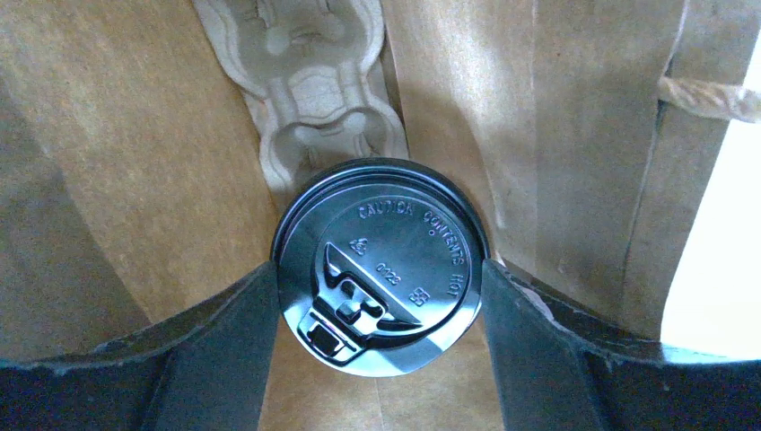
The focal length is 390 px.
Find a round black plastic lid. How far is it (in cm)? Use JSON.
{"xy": [381, 247], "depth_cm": 14.1}
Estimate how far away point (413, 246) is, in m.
0.14
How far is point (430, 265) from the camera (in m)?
0.14
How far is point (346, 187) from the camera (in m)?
0.14
